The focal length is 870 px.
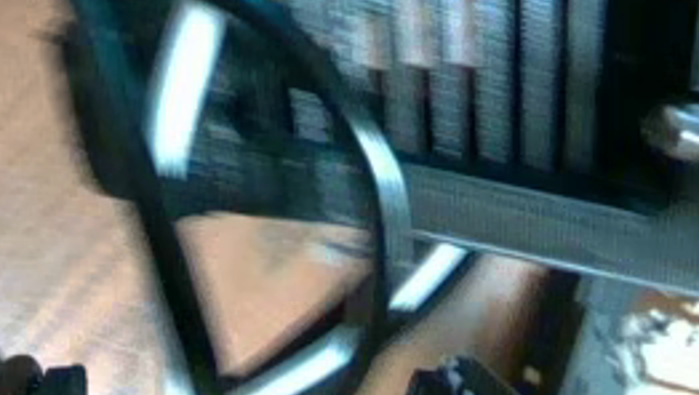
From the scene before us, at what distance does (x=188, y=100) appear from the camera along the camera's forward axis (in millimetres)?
83

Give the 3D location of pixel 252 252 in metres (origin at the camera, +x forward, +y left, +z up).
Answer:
(0.294, 0.034, -0.018)

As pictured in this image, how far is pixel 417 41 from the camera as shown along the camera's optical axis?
0.088 meters

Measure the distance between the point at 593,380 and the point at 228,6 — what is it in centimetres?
40.5

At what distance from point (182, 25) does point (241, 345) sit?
222mm

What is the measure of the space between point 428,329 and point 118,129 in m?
0.312

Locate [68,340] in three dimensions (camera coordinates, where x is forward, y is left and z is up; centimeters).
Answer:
(23.6, 7.7, -3.9)

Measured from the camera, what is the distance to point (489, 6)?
0.283 ft

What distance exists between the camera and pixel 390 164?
0.297 feet

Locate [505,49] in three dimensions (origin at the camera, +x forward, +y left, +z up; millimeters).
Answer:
(89, -15, 15)

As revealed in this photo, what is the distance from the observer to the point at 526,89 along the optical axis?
0.300 feet

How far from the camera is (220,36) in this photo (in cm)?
8.3

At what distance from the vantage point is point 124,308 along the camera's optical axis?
251 millimetres

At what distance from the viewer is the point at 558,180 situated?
0.315 ft

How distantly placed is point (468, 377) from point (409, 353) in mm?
284

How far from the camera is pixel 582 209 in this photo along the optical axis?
95 mm
